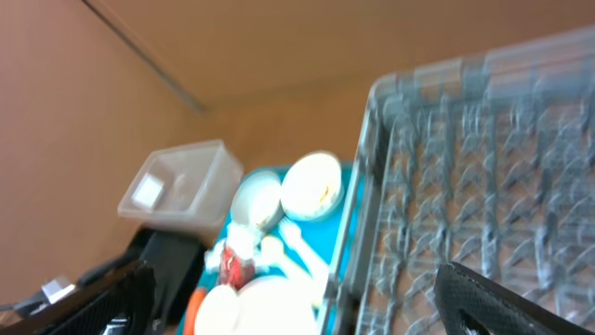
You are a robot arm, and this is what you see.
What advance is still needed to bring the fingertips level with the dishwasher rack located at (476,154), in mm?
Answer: 330 millimeters
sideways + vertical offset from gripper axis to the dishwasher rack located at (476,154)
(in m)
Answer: 0.260 meters right / 0.093 meters down
